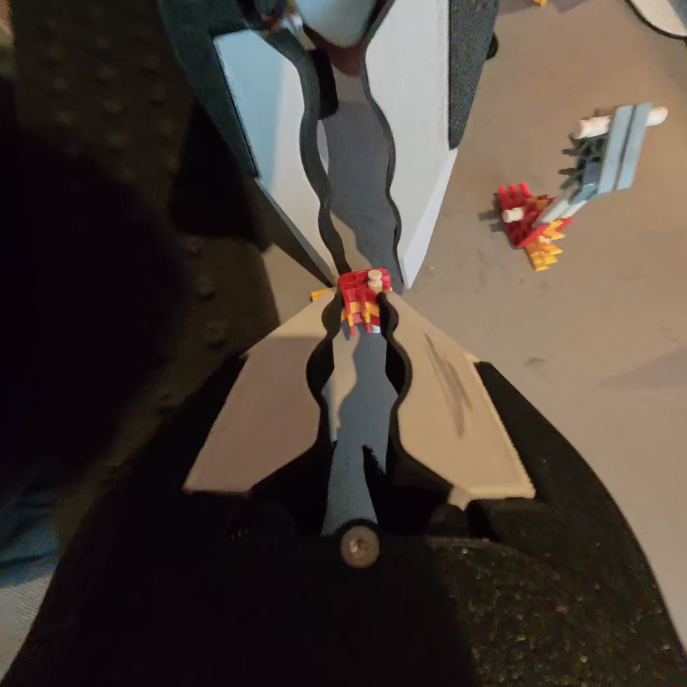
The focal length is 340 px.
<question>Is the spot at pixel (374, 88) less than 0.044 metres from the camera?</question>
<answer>No.</answer>
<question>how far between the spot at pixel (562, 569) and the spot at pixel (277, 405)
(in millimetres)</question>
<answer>61 millimetres.</answer>
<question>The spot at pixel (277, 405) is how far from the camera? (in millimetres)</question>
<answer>82 millimetres.</answer>
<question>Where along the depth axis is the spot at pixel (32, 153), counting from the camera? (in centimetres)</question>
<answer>17 centimetres.</answer>
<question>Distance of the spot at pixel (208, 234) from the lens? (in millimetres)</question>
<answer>159 millimetres.</answer>
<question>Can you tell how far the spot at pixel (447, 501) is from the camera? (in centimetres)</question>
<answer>7 centimetres.</answer>
